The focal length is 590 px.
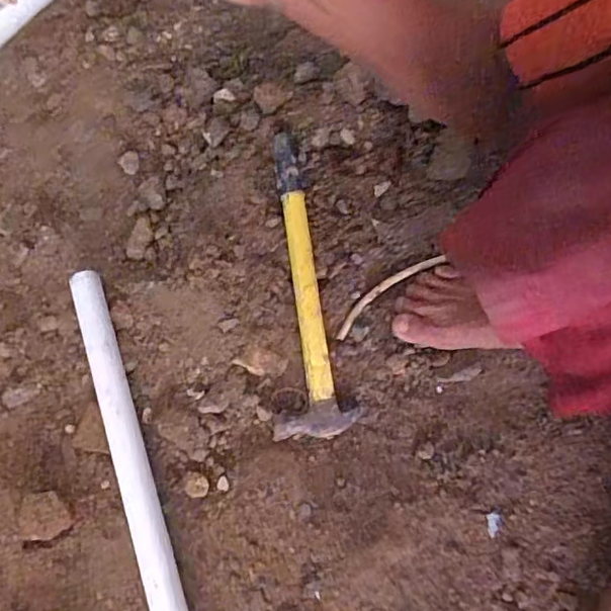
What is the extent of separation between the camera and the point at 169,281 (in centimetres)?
64.4

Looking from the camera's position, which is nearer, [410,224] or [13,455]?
[13,455]

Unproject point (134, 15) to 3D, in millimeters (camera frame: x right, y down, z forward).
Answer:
(-221, -373, 755)

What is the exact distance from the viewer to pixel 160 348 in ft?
2.058

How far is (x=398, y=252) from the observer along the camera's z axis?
2.210ft

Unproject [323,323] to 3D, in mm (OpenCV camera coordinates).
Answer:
(19, 19, 619)

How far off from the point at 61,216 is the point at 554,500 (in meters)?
0.635

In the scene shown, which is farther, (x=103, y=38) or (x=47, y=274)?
(x=103, y=38)

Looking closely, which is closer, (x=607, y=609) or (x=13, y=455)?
(x=607, y=609)

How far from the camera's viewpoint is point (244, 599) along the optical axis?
57.0cm

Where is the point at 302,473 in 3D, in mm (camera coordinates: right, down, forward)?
(-3, 172, 597)

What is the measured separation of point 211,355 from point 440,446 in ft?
0.843

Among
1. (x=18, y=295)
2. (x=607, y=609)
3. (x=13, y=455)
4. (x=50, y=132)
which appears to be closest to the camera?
(x=607, y=609)

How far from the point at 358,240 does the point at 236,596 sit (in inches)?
15.62

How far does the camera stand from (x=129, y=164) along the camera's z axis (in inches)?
28.90

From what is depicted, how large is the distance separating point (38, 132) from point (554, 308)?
72.2 centimetres

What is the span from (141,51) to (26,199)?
9.65 inches

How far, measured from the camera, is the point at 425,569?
0.571 metres

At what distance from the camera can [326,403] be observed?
0.598 metres

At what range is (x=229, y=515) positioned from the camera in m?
0.582

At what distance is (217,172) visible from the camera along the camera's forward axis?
675 mm

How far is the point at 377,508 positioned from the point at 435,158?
1.334 ft

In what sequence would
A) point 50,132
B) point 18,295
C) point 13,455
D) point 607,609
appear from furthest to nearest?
point 50,132 > point 18,295 > point 13,455 > point 607,609
